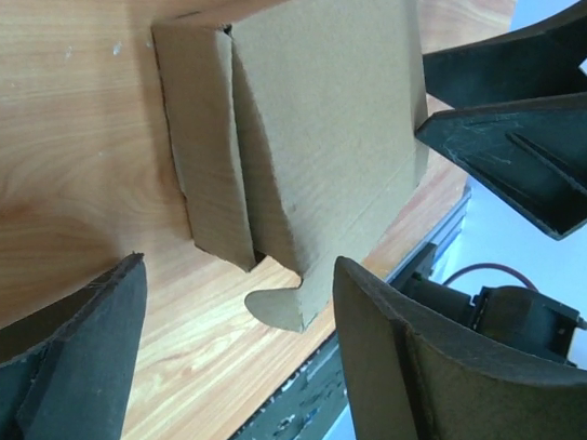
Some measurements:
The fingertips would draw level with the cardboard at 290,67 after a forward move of 4 cm.
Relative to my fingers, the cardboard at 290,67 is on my right.
